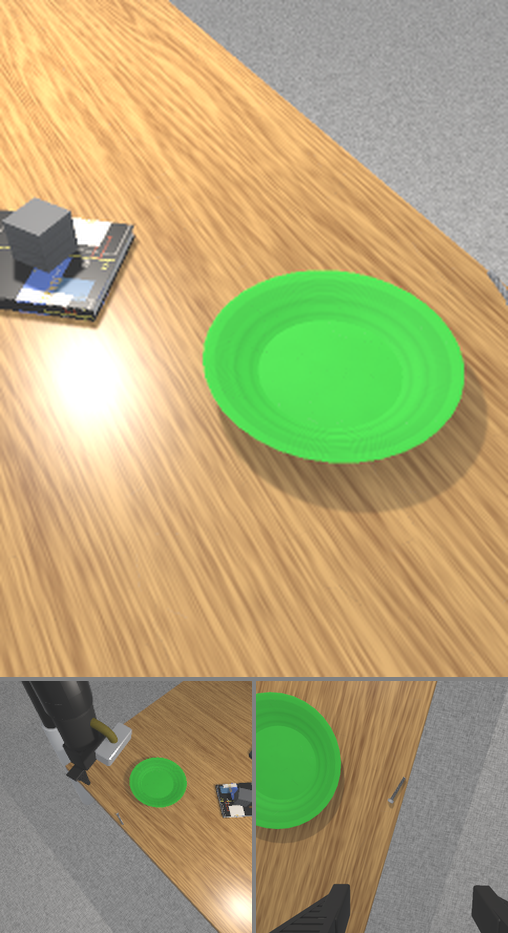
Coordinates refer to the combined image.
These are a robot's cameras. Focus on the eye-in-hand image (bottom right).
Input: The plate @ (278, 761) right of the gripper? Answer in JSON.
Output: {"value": false}
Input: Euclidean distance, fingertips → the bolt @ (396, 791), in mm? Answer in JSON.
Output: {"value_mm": 275}
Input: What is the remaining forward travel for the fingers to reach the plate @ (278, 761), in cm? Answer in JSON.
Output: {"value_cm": 28.2}
